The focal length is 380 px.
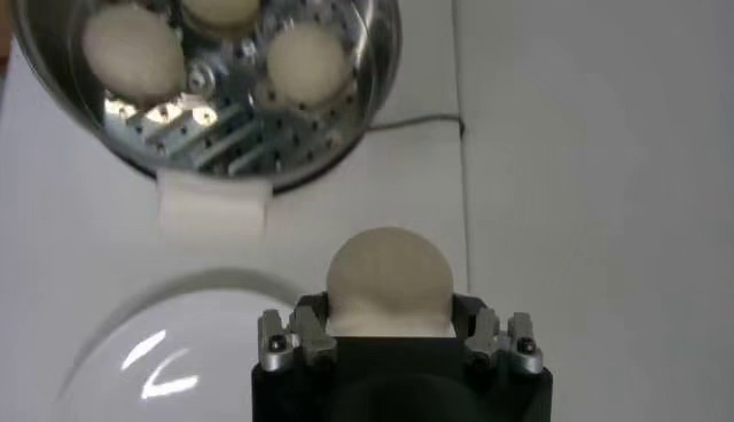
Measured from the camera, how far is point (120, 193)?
1.485ft

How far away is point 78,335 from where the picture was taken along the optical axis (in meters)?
0.417

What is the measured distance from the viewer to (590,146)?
0.671 m

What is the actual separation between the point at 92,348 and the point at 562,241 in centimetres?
66.8

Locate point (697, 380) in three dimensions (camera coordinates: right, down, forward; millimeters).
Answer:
(569, 281, 650)

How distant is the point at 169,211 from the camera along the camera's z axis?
305 mm

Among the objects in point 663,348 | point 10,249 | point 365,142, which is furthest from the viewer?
point 663,348

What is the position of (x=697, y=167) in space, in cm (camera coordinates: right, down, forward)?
(65.2, -10.0, 74.3)

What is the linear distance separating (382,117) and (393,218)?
0.158m

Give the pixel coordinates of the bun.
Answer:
(389, 281)

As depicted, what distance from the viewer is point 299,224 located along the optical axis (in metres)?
0.514

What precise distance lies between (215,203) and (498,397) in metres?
0.257

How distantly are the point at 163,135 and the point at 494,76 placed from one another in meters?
0.518

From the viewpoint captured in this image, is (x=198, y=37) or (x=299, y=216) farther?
(x=299, y=216)

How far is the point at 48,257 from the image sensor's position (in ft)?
1.382

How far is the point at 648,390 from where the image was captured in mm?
612

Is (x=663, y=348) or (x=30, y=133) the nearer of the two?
(x=30, y=133)

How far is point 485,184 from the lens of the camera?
23.35 inches
